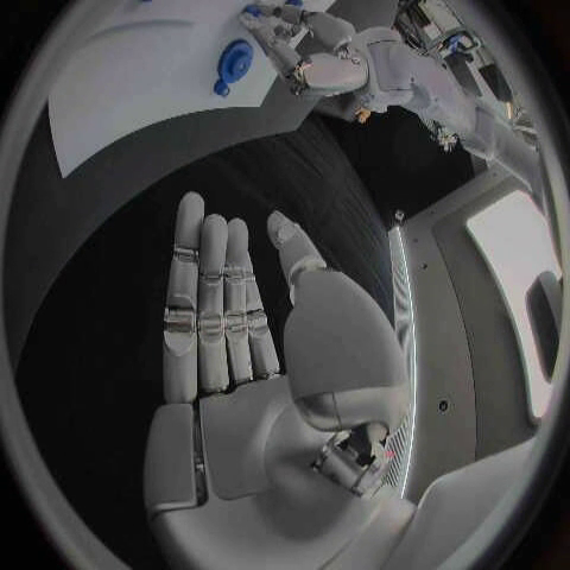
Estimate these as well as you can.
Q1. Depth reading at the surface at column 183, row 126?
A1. About 18.1 cm.

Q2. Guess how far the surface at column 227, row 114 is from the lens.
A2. Estimated at 24.4 cm.

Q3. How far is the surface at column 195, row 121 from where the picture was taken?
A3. Somewhere near 19.5 cm.

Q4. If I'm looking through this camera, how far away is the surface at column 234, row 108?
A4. It's roughly 24.5 cm from the lens.

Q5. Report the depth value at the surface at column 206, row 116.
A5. Maybe 20.6 cm.

